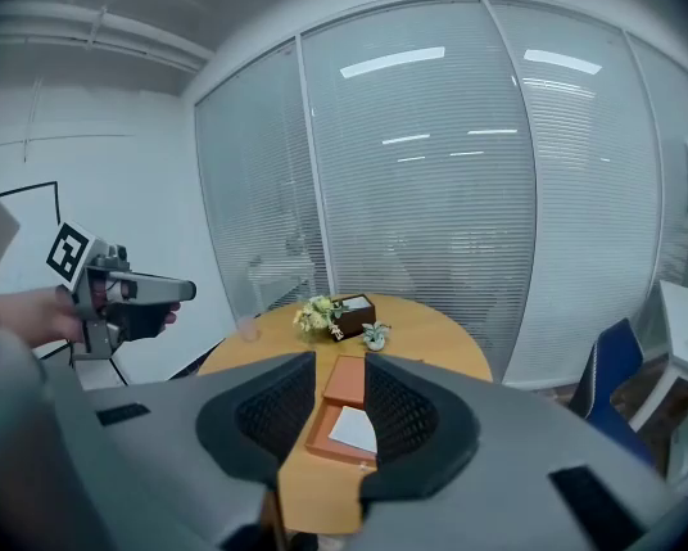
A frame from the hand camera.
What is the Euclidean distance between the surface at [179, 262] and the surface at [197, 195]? ~0.576 metres.
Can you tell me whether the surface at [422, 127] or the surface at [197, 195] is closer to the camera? The surface at [422, 127].
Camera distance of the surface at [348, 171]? ~0.904 metres.
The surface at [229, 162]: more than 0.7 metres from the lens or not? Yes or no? Yes.
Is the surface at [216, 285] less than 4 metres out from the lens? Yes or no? Yes.
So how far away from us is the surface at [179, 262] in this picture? ~1.279 metres.
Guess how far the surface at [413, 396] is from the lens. ~0.070 metres.
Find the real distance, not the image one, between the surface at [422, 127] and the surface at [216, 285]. ~1.886 metres.
